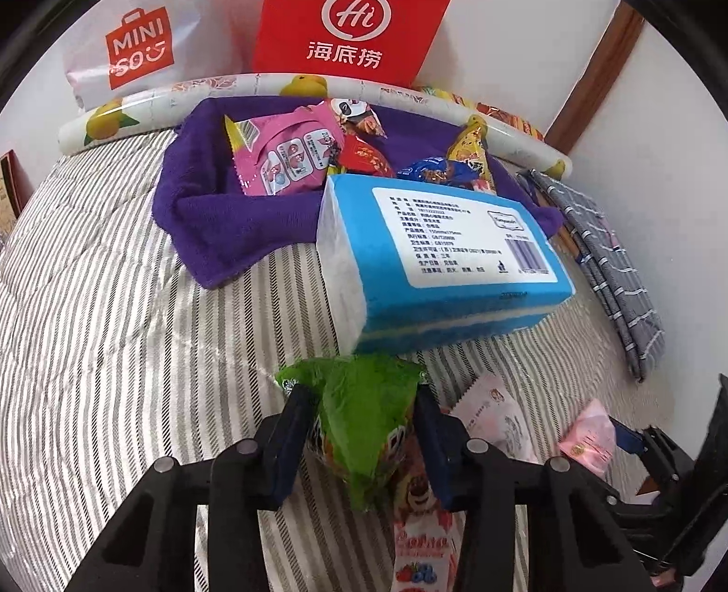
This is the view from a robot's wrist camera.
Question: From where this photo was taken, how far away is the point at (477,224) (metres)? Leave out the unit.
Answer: 0.152

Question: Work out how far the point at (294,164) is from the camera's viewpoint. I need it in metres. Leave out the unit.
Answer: 0.172

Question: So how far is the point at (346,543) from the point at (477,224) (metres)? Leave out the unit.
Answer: 0.180

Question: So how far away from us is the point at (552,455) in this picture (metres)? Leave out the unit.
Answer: 0.146

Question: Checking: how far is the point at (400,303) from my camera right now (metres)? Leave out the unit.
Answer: 0.111

